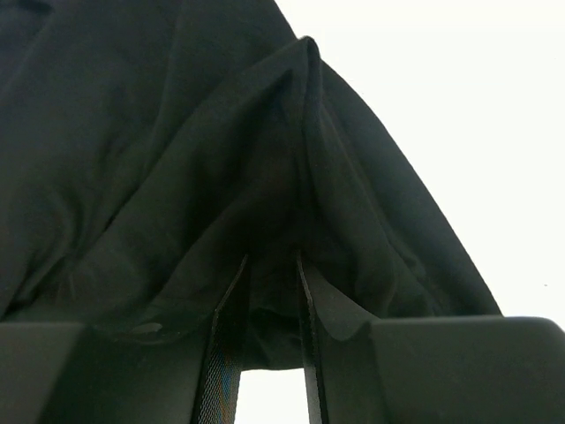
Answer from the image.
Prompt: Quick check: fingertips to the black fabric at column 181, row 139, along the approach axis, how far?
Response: approximately 0.037 m

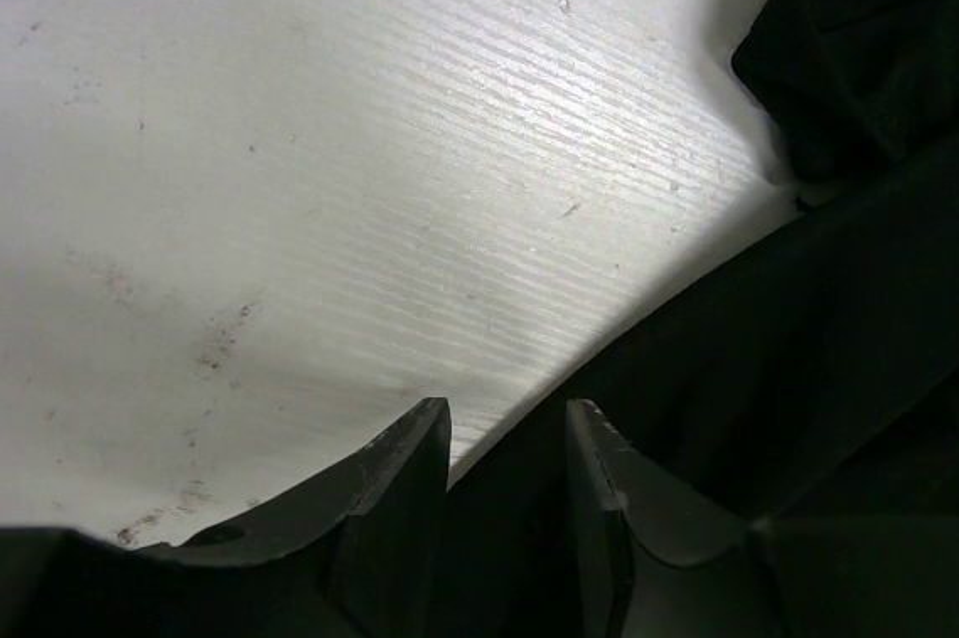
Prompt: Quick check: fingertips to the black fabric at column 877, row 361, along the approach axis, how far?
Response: approximately 0.029 m

